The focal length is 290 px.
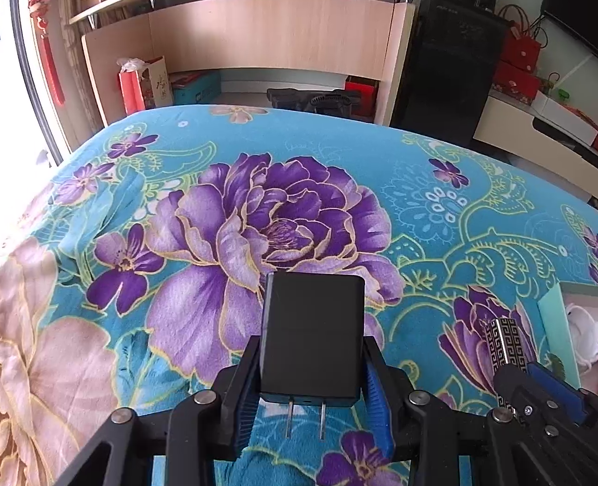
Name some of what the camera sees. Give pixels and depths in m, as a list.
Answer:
- floral blanket (257, 219): 0.217 m
- black wall charger (312, 336): 0.100 m

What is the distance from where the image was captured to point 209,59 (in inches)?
46.53

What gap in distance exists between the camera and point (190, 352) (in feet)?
0.48

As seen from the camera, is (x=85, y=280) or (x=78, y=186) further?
(x=78, y=186)

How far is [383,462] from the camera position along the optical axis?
0.11 metres

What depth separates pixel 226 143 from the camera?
0.947 ft

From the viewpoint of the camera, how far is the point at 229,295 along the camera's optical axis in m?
0.17

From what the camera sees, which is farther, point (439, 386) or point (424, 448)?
point (439, 386)

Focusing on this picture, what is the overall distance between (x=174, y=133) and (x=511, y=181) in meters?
0.41

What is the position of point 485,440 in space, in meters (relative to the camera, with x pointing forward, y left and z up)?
(0.051, -0.050, -0.052)

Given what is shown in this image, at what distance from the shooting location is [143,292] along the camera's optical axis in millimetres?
171

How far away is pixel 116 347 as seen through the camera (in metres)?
0.14

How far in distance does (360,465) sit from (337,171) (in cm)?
23.0

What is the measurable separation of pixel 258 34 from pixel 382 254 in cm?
132.2

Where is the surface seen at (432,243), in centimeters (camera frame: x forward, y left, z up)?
(20.7, -10.4, 0.1)

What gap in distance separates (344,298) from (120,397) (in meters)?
0.14

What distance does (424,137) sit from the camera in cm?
31.3

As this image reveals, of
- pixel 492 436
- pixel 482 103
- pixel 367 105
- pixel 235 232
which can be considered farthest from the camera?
pixel 367 105
